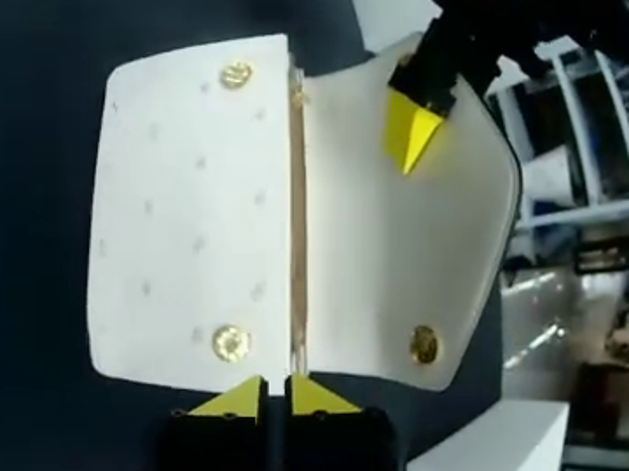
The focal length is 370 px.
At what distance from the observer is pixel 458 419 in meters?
0.50

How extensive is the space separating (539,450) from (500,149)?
1.502ft

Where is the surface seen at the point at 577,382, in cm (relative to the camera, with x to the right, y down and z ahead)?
(274.5, 147.7, 287.5)

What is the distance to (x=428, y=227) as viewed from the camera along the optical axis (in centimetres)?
17.8

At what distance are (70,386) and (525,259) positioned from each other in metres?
2.44

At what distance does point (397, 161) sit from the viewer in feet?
0.61

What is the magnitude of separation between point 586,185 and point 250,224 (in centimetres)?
259.7

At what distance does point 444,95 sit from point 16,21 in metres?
0.34

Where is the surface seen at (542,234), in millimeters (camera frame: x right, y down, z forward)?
(1493, -7, 2090)

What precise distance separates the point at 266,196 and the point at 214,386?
10.2cm

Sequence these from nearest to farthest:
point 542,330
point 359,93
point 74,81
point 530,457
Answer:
point 359,93 → point 74,81 → point 530,457 → point 542,330

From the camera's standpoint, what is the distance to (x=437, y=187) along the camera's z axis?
0.17 metres

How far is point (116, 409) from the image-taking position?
23.0 cm

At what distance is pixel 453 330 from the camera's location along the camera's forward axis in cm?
16.4

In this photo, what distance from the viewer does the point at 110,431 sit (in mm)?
223

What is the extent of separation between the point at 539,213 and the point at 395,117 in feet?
7.99

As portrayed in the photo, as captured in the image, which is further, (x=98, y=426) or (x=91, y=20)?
(x=91, y=20)

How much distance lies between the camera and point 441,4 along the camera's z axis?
0.477ft

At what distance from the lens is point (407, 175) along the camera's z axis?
0.616 ft

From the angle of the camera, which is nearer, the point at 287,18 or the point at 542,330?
the point at 287,18

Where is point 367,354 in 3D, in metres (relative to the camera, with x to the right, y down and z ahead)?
(0.031, 0.067, 0.199)

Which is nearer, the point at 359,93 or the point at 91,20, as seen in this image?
the point at 359,93

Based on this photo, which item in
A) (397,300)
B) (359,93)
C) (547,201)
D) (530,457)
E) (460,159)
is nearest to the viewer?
(460,159)
